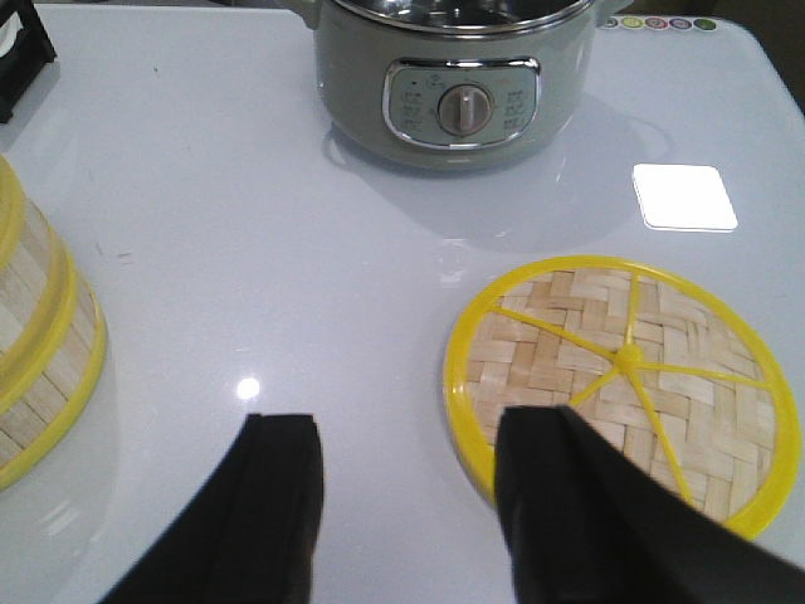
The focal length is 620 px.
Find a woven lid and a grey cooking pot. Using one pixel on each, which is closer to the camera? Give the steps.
Woven lid: pixel (613, 339), depth ≈ 40.0 cm
Grey cooking pot: pixel (443, 84), depth ≈ 46.1 cm
Compare the depths: 40.0 < 46.1
Closer to the camera: woven lid
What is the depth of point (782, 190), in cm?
54.8
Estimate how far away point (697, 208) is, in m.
0.53
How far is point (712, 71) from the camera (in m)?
0.67
